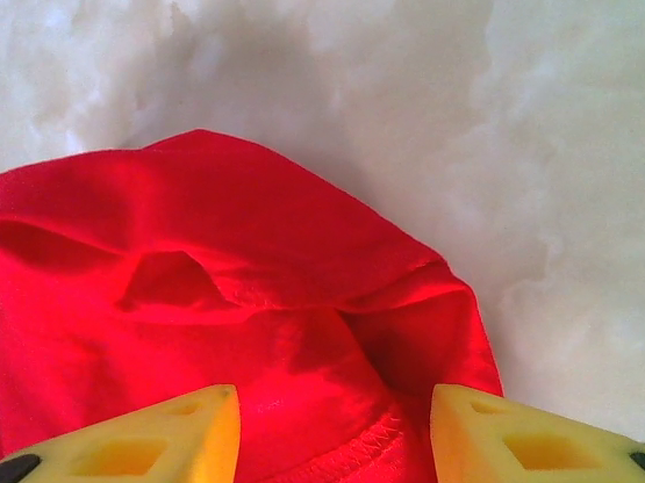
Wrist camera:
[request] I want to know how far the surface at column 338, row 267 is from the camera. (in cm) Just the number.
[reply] 11.1
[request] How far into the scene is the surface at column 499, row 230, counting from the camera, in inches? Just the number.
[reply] 4.6
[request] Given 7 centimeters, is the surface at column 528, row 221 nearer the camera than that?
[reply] no
